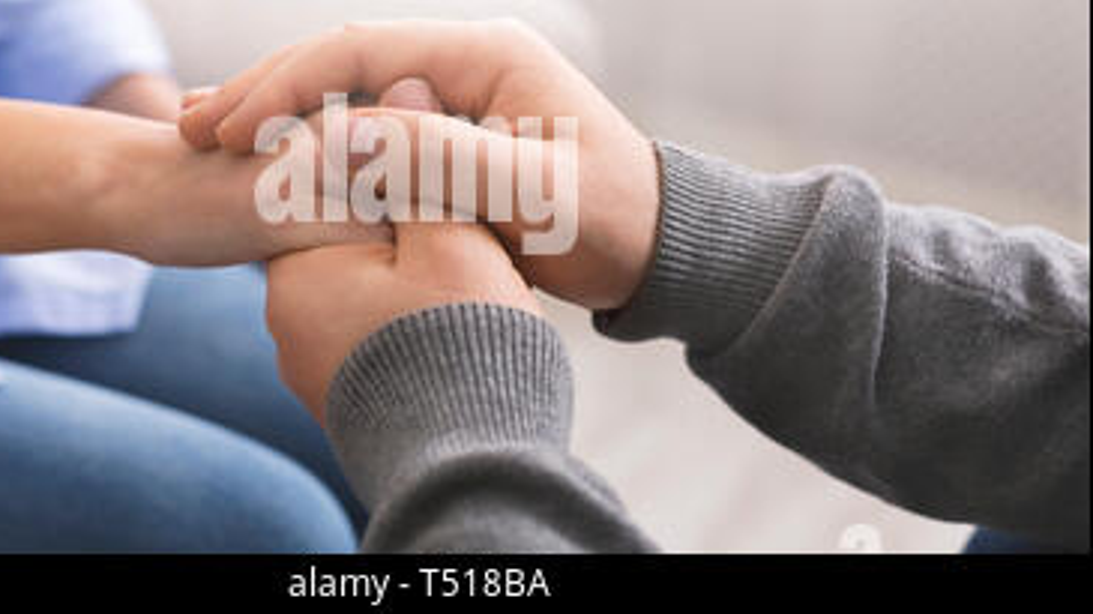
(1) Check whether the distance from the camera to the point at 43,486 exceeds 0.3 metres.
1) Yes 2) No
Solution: 1
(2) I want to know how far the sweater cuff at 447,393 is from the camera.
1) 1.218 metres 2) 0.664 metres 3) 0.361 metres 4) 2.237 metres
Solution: 2
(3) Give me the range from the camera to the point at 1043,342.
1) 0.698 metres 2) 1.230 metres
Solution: 1
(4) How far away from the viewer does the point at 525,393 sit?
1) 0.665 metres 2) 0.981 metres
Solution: 1
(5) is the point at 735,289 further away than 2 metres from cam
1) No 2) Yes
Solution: 1
